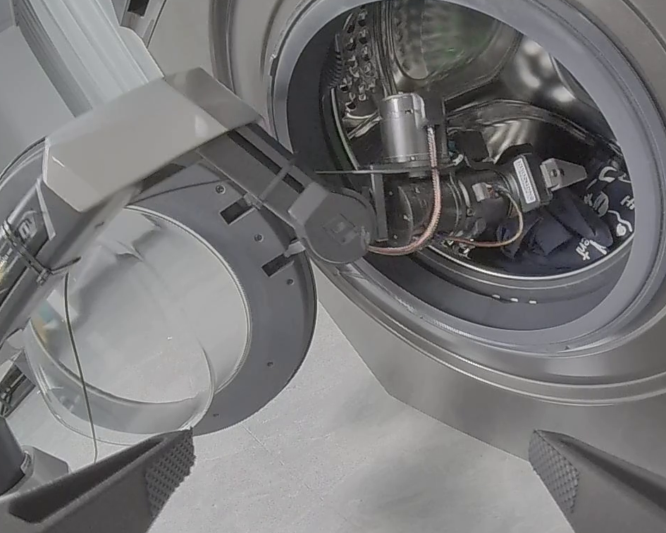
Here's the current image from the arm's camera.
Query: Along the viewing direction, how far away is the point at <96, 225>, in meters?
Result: Around 0.245 meters
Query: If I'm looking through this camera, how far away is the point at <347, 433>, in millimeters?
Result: Around 702 millimeters
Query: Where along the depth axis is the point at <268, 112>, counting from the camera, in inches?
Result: Around 12.3 inches
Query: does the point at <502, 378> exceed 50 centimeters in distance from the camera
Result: Nope
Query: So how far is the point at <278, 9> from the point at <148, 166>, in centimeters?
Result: Around 14.3 centimeters
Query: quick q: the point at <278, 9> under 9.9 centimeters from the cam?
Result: Nope
